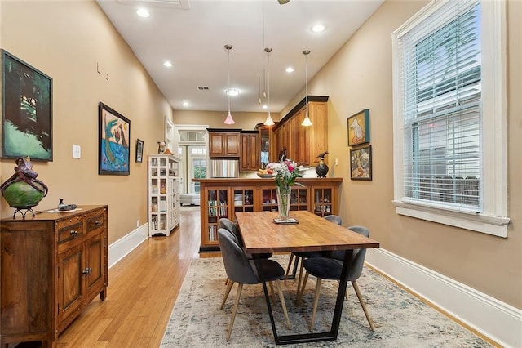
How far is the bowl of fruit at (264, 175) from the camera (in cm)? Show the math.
Opposite edges: (256, 174), (273, 176)
Physical span ≈ 29.7 cm
Span in the image = √((273 - 256)² + (176 - 174)²) = 17 px
Focal length ≈ 260 px
Distance = focal length · physical span / span in the image = 260 · 29.7 / 17 = 454.2 cm
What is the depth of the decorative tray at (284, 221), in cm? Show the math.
Opposite edges: (273, 221), (298, 221)
Physical span ≈ 23.5 cm
Span in the image = 298 - 273 = 25 px
Distance = focal length · physical span / span in the image = 260 · 23.5 / 25 = 244.4 cm
